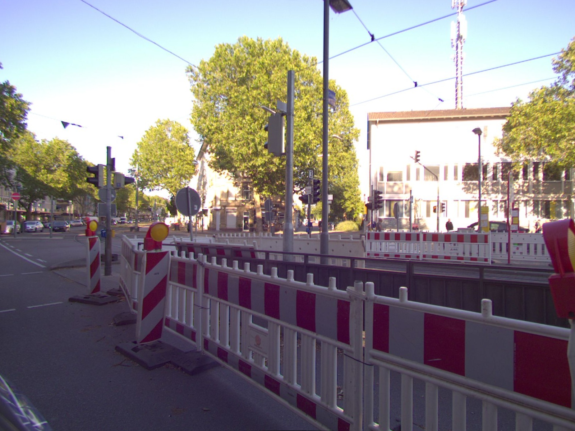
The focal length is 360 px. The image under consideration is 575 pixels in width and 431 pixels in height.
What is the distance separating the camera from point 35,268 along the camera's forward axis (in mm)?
11349

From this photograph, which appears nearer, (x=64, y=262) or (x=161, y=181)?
(x=64, y=262)

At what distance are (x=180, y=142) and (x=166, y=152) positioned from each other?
398cm

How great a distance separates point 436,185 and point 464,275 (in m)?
28.6

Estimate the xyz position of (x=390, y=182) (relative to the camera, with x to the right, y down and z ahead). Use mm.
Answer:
(12387, -3885, 42800)

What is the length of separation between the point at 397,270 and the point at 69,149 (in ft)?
255

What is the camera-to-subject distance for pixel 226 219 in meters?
54.3

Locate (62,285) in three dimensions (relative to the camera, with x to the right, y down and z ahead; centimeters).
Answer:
(-516, 156, 834)

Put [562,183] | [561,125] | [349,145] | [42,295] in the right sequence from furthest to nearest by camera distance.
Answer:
1. [349,145]
2. [562,183]
3. [561,125]
4. [42,295]

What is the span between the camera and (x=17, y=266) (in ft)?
38.6

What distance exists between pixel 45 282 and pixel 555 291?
11796 mm

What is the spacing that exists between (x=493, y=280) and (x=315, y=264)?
612 cm

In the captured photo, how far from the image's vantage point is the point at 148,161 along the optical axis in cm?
5890

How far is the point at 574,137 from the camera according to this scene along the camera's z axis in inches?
1138

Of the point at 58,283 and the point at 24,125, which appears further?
the point at 24,125

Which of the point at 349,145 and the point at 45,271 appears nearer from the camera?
the point at 45,271

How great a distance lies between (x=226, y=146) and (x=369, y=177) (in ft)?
59.9

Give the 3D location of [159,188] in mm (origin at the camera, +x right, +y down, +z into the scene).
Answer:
(-22886, -4659, 64546)

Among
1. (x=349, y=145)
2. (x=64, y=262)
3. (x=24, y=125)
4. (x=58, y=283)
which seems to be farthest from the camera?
(x=349, y=145)

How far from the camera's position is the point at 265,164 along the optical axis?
41.8 m

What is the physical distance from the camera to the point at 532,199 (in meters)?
35.0

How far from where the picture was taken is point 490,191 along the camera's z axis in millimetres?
35811

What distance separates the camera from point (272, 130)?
17.6ft
